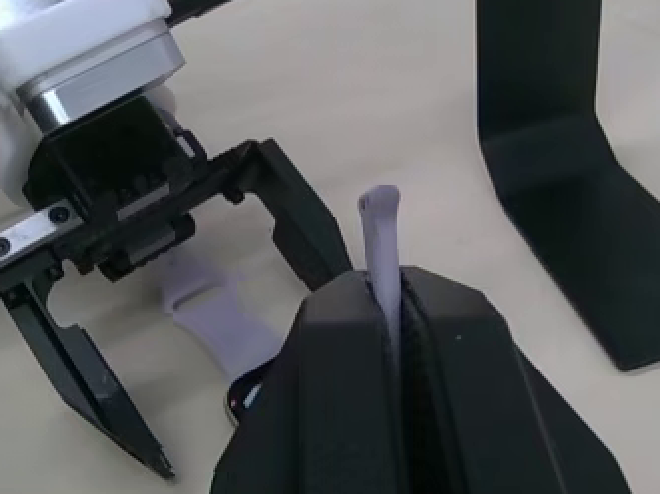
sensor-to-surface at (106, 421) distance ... 0.224 m
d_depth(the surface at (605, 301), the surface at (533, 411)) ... 0.190 m
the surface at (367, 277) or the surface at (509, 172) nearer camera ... the surface at (367, 277)
